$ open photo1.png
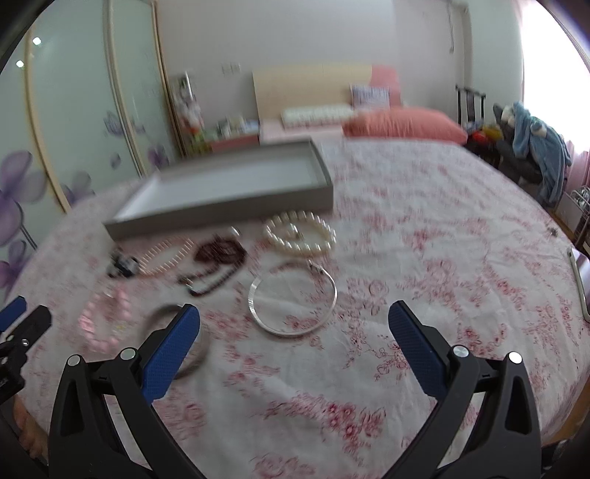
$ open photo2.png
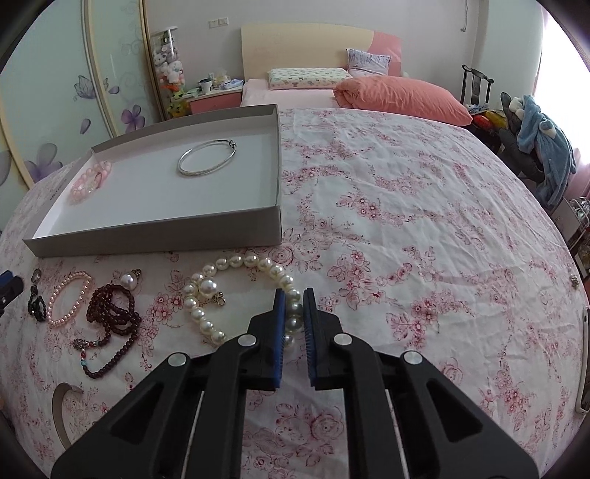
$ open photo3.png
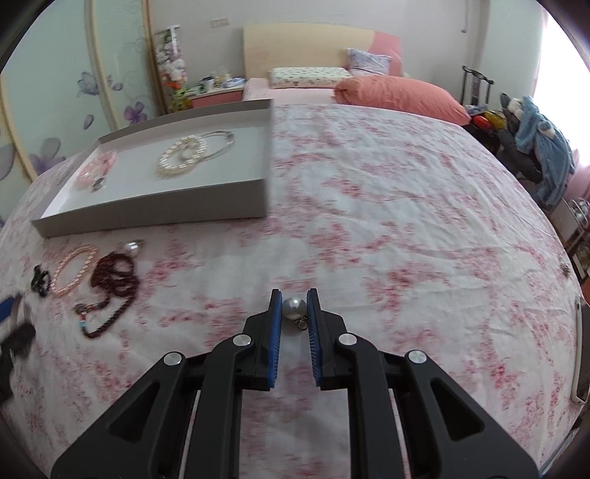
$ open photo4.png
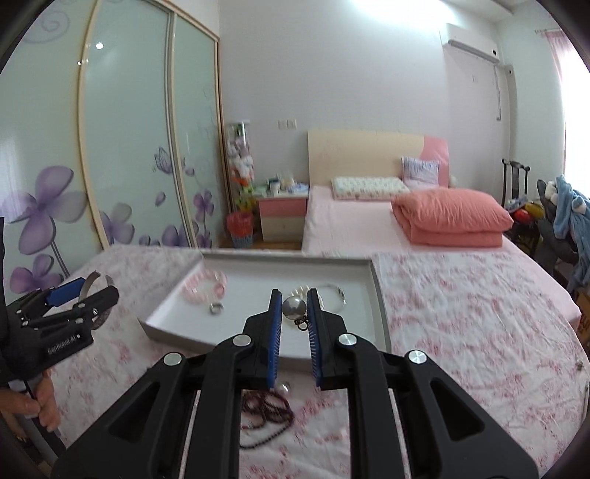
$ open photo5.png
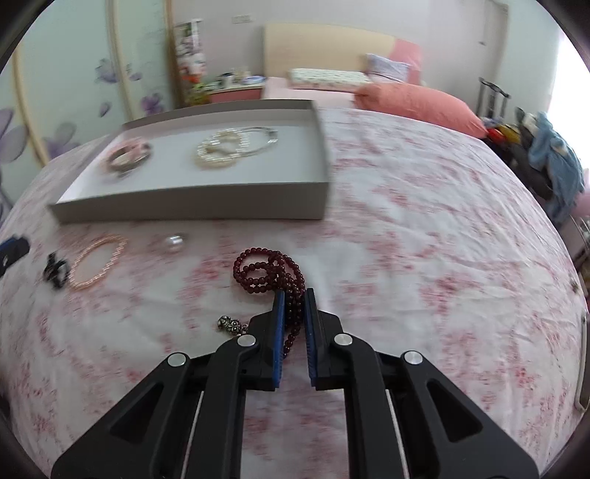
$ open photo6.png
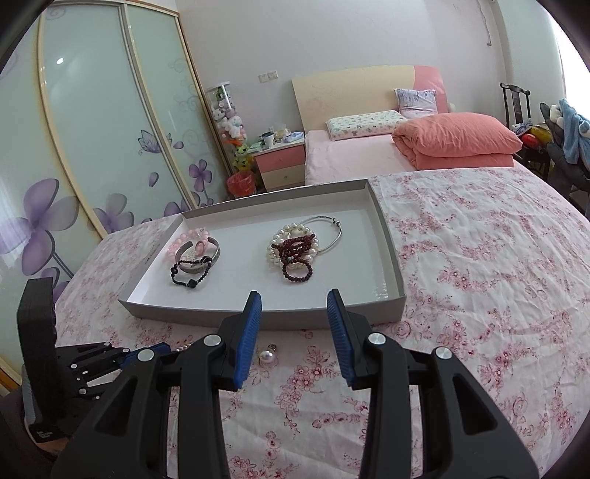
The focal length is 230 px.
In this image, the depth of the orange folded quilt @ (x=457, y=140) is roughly 31.7 inches.
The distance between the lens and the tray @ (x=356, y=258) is 9.4 inches.
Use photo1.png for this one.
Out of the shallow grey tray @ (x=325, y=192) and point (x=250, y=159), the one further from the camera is point (x=250, y=159).
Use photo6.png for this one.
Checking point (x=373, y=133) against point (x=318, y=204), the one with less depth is point (x=318, y=204).
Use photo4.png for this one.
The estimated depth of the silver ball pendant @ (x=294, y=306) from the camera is 4.9 inches.
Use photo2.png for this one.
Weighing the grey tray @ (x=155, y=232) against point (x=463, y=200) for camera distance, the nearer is the grey tray @ (x=155, y=232).
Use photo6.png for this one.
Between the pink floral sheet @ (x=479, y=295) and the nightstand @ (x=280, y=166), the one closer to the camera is the pink floral sheet.
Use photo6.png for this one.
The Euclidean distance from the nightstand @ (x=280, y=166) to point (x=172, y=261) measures 69.3 inches.
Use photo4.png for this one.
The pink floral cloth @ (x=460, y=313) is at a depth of 10.6 inches.
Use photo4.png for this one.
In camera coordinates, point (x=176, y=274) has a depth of 16.7 inches.
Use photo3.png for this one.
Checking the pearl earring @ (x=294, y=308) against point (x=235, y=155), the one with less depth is the pearl earring @ (x=294, y=308).
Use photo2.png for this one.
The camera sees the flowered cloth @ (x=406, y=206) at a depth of 7.1 inches.
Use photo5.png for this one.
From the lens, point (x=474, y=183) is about 8.9 inches away.
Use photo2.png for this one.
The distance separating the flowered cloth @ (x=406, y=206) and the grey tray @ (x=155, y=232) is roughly 7.8 inches.
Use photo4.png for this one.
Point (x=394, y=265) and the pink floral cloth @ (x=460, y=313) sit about 6.7 inches from each other.
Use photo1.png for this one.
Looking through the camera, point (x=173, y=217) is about 9.8 inches away.
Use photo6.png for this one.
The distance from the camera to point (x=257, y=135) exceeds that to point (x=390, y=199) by 70.7 inches.
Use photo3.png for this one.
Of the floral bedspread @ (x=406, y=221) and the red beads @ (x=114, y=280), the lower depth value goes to the red beads.
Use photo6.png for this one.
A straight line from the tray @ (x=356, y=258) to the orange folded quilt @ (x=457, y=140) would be 40.8 inches long.
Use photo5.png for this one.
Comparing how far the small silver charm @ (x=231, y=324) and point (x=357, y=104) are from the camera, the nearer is the small silver charm @ (x=231, y=324).
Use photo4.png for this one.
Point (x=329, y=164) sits 83.1 inches from the camera.
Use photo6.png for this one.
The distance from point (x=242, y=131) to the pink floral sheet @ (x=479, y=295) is 86.3 inches.
